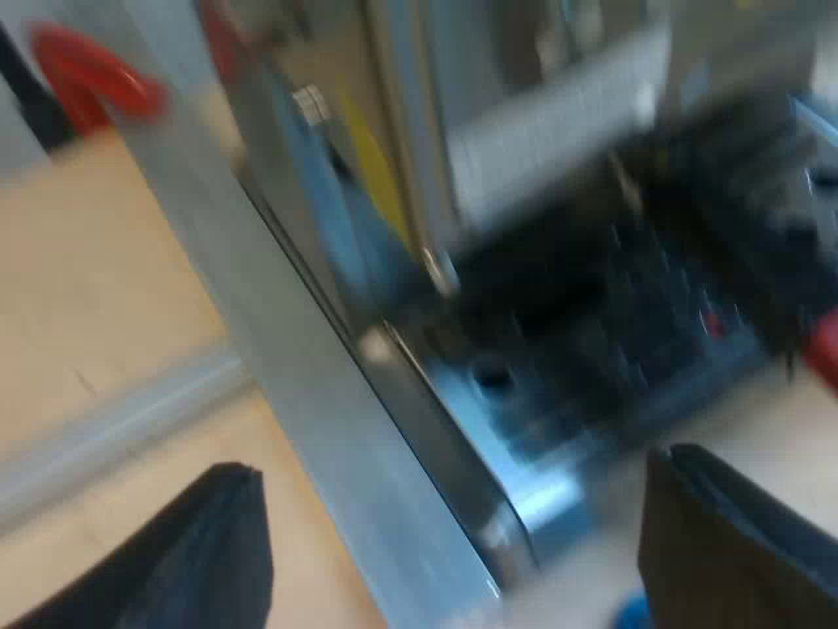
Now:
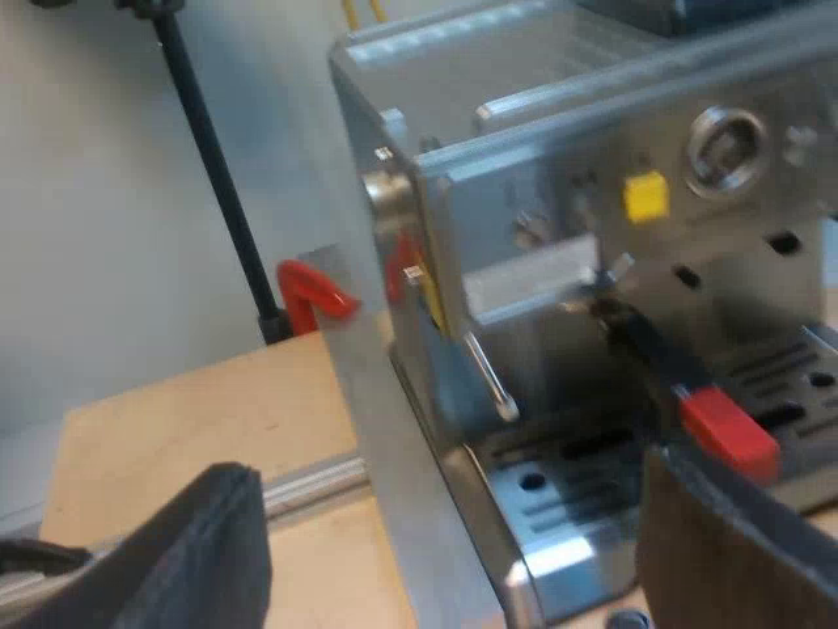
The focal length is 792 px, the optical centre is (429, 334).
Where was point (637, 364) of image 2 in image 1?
[709, 252]
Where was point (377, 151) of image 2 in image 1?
out of view
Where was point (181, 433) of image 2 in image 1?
out of view
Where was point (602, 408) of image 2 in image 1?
[559, 249]
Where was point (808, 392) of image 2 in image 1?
[814, 202]
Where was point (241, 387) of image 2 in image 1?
[26, 240]
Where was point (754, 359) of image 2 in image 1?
[738, 159]
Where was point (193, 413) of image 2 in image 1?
out of view
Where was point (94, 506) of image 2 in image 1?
out of view
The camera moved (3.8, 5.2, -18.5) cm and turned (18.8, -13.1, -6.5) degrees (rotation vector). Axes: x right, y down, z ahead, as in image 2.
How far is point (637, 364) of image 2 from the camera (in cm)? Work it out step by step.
Match in image 1: (709, 252)
Lens distortion: small
Corrected for the turn = (709, 252) rotated by (-18.8, 13.1, 6.5) degrees = (941, 571)
Disparity in x = 941 - 637 = 304 px
Pixels from centre = 941 - 429 = 512 px
Depth = (focal length * move right - pixels from centre * move ahead) / disparity = (792 * 3.8 - 512 * (-18.5)) / 304 = (3009.6 - (-9472)) / 304 = 12481.6 / 304 = 41.1 cm
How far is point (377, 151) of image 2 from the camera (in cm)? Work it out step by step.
Match in image 1: out of view, so can't triangulate
Depth ≈ 42.4 cm
